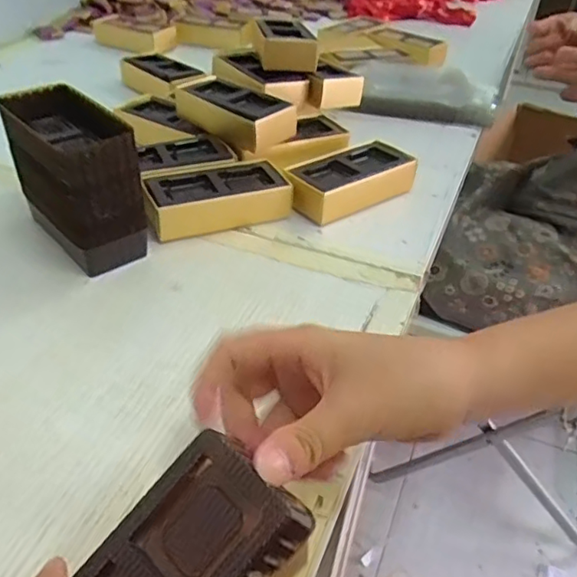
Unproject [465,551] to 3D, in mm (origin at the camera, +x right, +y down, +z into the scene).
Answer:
(314, 467, 1028)

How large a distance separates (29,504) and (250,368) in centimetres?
13.4

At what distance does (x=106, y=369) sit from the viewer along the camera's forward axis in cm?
35.3

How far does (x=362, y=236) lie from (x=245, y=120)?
0.484 feet

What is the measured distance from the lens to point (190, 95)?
1.781 feet

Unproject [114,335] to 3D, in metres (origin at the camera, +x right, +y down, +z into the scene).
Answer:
(-0.114, 0.031, 0.378)

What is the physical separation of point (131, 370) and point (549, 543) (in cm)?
98.3

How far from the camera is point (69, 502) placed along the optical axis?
285 mm

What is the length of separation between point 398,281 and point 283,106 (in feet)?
0.696

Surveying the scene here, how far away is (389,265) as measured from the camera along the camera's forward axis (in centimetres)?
45.0

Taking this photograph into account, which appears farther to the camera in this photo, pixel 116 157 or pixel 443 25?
pixel 443 25

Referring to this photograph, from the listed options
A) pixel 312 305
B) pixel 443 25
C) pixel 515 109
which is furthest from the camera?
pixel 515 109

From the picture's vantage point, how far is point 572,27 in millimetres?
755

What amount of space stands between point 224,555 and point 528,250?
2.283ft

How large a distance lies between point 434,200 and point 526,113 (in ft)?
4.070

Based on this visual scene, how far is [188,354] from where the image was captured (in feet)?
1.183

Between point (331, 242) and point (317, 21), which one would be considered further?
point (317, 21)

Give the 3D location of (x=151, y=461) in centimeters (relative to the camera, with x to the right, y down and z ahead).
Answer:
(-7.1, 9.0, 30.0)

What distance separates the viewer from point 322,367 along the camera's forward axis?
9.58 inches

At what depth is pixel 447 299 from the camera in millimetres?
813

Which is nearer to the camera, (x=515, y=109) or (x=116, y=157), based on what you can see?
(x=116, y=157)

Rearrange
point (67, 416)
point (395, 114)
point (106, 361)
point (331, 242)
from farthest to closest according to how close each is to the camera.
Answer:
point (395, 114)
point (331, 242)
point (106, 361)
point (67, 416)

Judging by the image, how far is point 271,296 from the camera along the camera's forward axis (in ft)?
1.355
